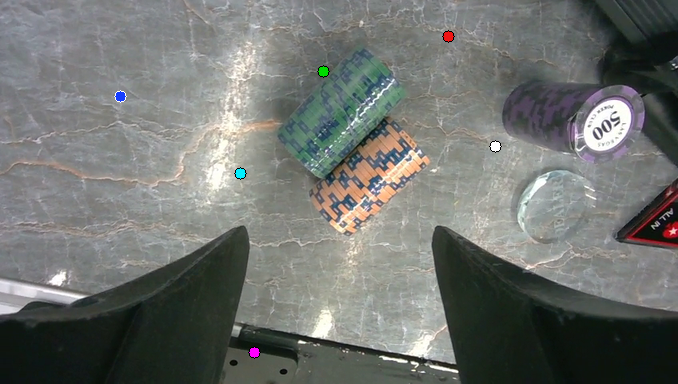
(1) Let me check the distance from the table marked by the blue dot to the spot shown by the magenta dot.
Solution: The table marked by the blue dot and the spot shown by the magenta dot sit about 8.1 inches from each other.
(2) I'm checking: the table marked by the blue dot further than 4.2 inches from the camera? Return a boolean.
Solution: True
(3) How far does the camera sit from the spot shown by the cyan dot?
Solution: The spot shown by the cyan dot has a depth from the camera of 8.9 inches.
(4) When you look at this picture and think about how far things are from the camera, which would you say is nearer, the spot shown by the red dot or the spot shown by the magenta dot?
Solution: The nearer to the camera, of the spot shown by the red dot and the spot shown by the magenta dot, is the spot shown by the red dot.
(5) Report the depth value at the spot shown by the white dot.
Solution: From where the picture was taken, the spot shown by the white dot is about 9.5 inches away.
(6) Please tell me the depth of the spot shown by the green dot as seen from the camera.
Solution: The photo places the spot shown by the green dot at a depth of 8.3 inches.
